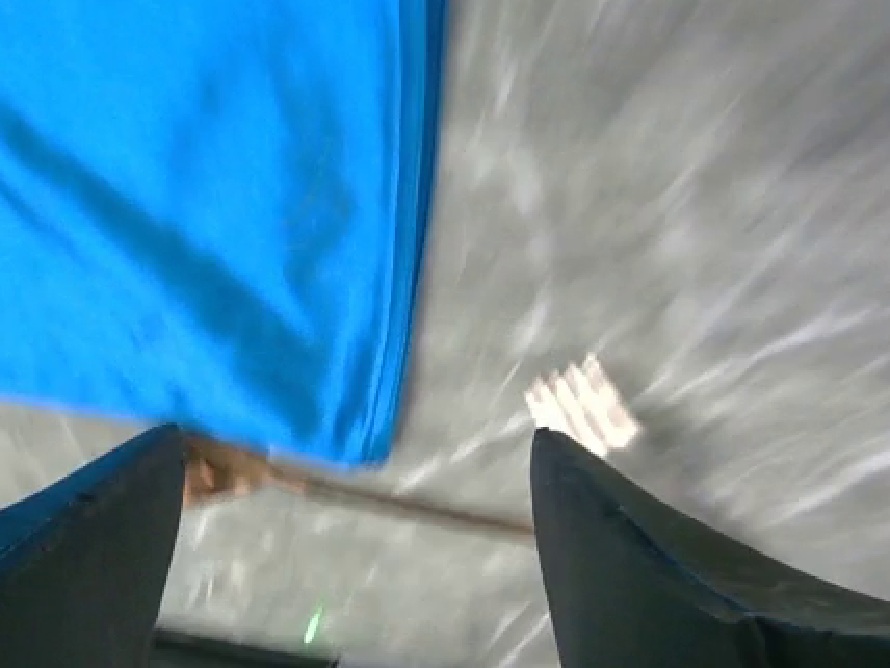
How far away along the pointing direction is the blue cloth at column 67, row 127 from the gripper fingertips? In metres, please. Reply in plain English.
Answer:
The forward distance from the fingertips along the approach axis to the blue cloth at column 67, row 127 is 0.093 m.
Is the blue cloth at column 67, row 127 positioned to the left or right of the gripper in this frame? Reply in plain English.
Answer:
To reach the blue cloth at column 67, row 127, the hand has to go left.
